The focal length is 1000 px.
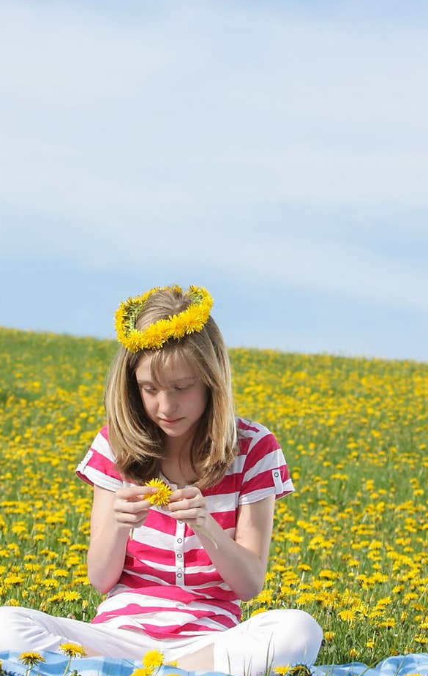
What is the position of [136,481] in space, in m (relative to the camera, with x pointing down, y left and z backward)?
(0.59, 0.32, -4.16)

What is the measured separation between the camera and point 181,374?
3.88m

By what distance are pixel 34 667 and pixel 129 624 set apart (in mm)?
528

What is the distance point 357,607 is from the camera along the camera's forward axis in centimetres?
519

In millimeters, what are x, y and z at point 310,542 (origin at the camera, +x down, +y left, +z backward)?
(1420, -670, -7069)

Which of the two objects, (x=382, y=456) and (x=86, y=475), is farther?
(x=382, y=456)

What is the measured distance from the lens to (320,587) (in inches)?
235

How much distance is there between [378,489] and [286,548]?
3.23m

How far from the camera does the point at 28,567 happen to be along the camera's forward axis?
586 cm

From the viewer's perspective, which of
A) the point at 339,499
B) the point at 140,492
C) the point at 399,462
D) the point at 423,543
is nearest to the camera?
the point at 140,492

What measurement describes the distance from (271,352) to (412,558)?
52.1 feet

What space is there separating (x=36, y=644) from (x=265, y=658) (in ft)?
2.74

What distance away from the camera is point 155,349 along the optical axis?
3.91 m

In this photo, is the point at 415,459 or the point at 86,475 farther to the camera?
the point at 415,459

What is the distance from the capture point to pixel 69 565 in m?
6.13

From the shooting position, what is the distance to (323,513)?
899 centimetres

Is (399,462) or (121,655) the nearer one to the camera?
(121,655)

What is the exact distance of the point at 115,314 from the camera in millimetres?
4118

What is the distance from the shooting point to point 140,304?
4.15m

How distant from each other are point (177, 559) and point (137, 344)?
91 cm

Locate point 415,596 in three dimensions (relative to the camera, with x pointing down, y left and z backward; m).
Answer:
(1.52, -1.18, -6.03)

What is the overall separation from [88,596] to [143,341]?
2027mm

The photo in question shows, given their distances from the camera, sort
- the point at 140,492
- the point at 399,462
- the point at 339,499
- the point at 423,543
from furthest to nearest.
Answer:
the point at 399,462 > the point at 339,499 > the point at 423,543 > the point at 140,492
